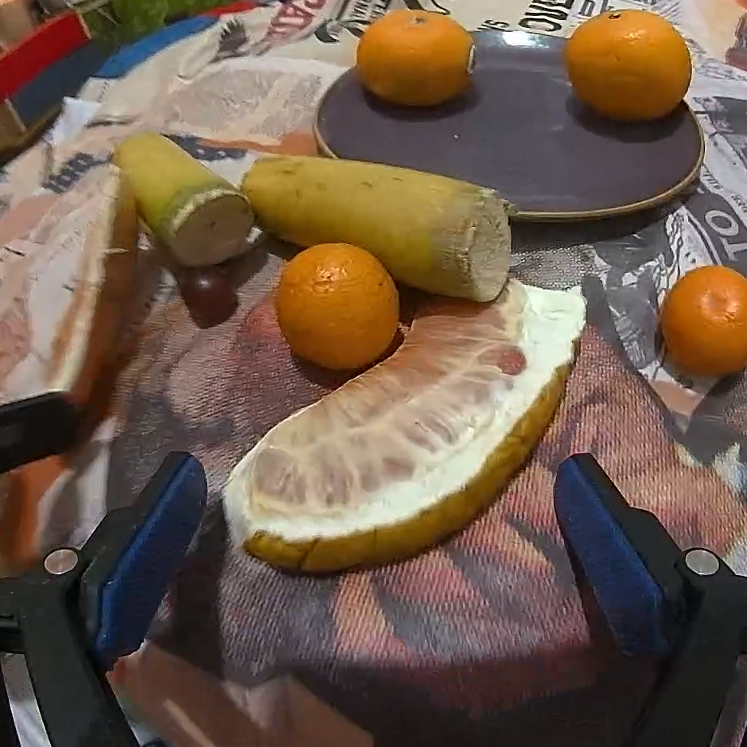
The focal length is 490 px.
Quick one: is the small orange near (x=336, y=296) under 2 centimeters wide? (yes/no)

No

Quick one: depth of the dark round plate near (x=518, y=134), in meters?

The dark round plate near (x=518, y=134) sits about 0.219 meters away.

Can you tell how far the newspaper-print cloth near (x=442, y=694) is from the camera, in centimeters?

It's about 8.5 centimeters away.

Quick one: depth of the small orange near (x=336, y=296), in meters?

That's 0.129 meters.

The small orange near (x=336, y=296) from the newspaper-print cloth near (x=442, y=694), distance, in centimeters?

Close to 10.1 centimeters.

